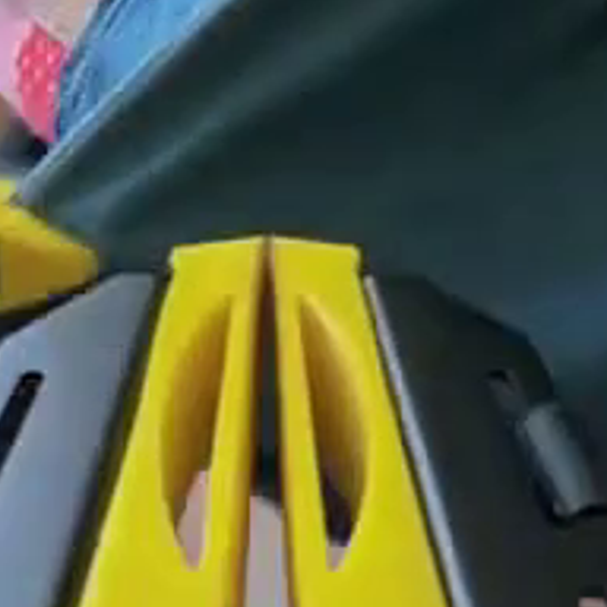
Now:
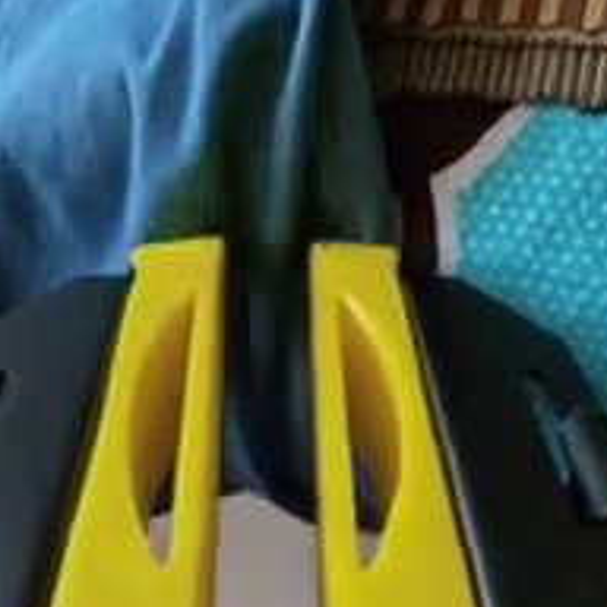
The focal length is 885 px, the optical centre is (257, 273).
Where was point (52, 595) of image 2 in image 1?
moved
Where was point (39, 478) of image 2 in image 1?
moved
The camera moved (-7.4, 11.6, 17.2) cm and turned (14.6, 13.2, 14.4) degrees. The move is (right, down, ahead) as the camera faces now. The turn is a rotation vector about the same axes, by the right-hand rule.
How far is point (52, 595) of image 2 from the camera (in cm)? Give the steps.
In image 1: it moved, so can't triangulate
Depth by eye ≈ 7.3 cm
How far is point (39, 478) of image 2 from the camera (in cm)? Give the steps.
In image 1: it moved, so can't triangulate
Depth by eye ≈ 8.2 cm
